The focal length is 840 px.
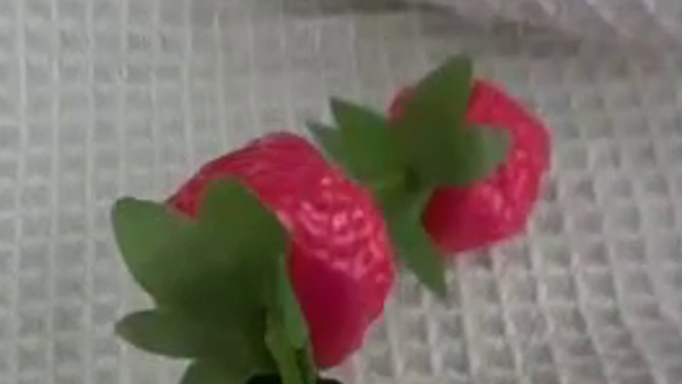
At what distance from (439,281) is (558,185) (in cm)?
3.5

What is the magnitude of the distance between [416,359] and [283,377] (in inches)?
2.25

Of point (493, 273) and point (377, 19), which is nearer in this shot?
point (493, 273)

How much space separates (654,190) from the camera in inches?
6.72

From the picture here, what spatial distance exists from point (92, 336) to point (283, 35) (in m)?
0.075

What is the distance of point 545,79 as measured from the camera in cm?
18.0

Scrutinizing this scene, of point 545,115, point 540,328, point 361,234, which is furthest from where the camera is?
point 545,115

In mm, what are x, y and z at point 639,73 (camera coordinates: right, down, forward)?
(58, -23, 178)

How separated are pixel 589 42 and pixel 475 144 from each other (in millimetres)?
45

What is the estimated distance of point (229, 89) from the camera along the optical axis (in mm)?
177

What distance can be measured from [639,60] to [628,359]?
0.198ft

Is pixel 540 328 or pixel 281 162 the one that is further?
pixel 540 328

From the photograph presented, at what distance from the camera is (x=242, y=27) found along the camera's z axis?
0.598 ft

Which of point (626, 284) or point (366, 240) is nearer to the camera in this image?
point (366, 240)

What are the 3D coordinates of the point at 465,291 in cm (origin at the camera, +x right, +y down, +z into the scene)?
(2.3, 1.9, 16.0)

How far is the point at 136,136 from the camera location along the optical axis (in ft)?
0.560

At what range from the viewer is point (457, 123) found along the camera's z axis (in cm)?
14.5

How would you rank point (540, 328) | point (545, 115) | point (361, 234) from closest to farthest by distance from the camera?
point (361, 234) → point (540, 328) → point (545, 115)

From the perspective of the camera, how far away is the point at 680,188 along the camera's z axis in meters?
0.171

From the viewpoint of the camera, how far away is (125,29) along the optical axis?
0.176 meters

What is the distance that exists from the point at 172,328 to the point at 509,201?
6.3cm

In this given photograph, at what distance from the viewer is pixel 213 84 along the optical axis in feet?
0.580

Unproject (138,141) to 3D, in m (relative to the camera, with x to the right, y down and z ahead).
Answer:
(-0.041, -0.010, 0.170)
